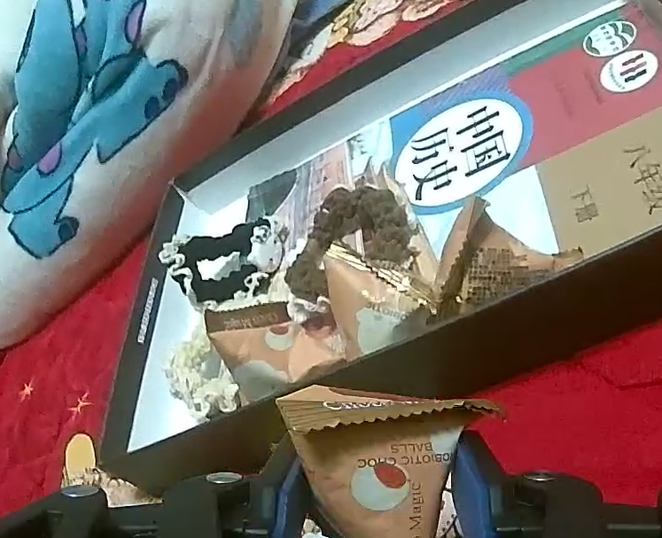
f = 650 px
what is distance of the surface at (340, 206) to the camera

32.8 centimeters

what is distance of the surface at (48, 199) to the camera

48.2 centimeters

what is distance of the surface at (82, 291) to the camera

52.1 centimeters

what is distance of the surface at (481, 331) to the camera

21.5 centimeters

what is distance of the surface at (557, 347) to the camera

21.9 centimeters

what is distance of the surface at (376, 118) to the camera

38.7 centimeters

